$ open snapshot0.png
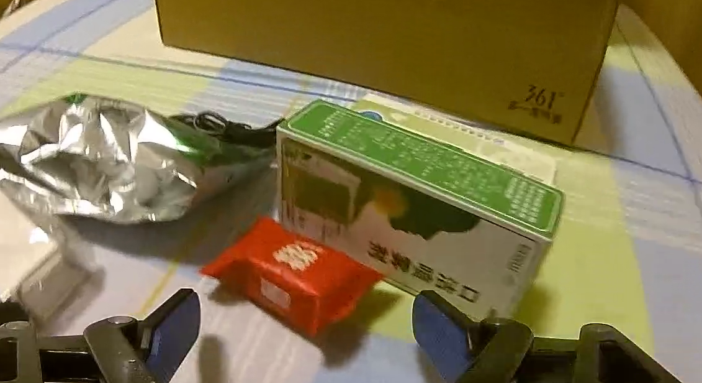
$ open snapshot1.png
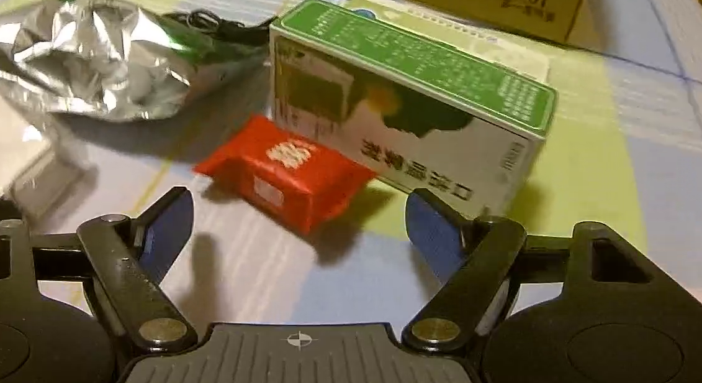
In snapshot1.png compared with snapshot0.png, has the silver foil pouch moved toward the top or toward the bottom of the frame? toward the top
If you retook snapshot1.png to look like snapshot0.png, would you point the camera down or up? up
